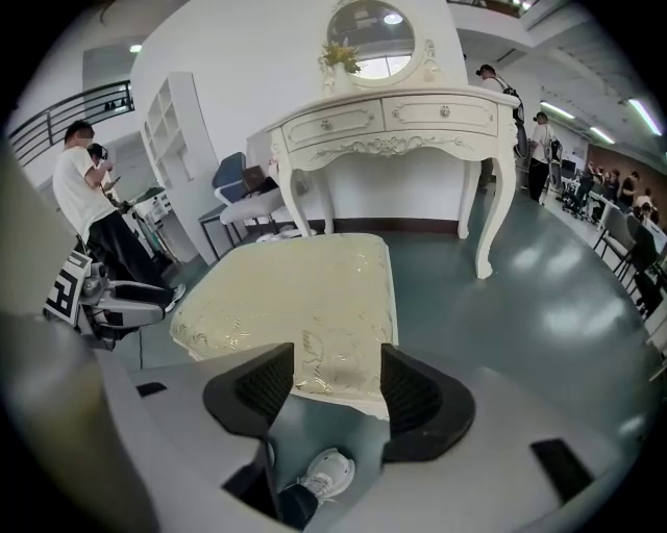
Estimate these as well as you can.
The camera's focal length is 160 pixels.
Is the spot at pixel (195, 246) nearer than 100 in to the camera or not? yes
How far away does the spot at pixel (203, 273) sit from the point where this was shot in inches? roughly 46.0 in
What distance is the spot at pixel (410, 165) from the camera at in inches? roughly 30.0 in
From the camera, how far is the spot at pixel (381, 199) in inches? roughly 37.9 in
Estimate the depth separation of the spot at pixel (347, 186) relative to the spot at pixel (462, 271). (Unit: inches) roughly 12.4 in
